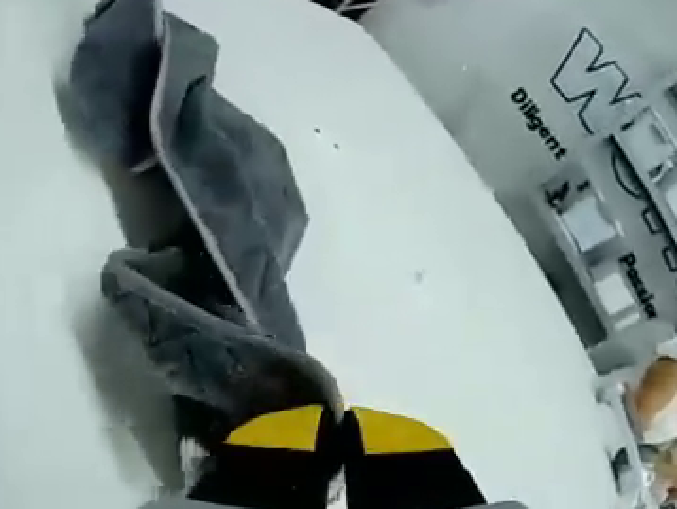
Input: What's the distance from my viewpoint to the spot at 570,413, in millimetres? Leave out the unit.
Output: 629
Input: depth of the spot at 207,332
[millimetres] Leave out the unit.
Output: 151
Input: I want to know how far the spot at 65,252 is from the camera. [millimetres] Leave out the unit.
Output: 214
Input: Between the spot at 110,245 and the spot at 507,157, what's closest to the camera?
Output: spot at 110,245
